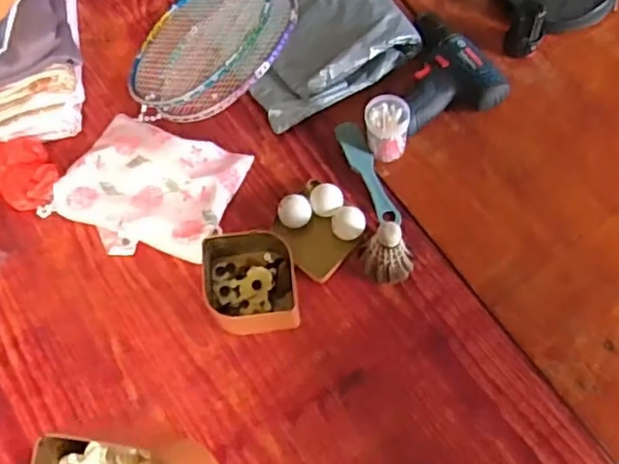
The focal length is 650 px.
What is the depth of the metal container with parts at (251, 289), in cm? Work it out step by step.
Edge pixels: (251, 230), (251, 334)
Physical size ≈ 11.6 cm
Size in the image = 334 - 230 = 104 px
Distance from the camera = focal length × physical size / size in the image = 650 × 11.6 / 104 = 72.5 cm
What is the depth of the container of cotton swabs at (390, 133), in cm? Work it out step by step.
Edge pixels: (387, 94), (387, 163)
Physical size ≈ 8.5 cm
Size in the image = 163 - 94 = 69 px
Distance from the camera = focal length × physical size / size in the image = 650 × 8.5 / 69 = 80.1 cm
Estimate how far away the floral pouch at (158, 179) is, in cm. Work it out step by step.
Edge pixels: (74, 163), (220, 231)
Physical size ≈ 19.7 cm
Size in the image = √((220 - 74)² + (231 - 163)²) = 161 px
Distance from the camera = focal length × physical size / size in the image = 650 × 19.7 / 161 = 79.5 cm
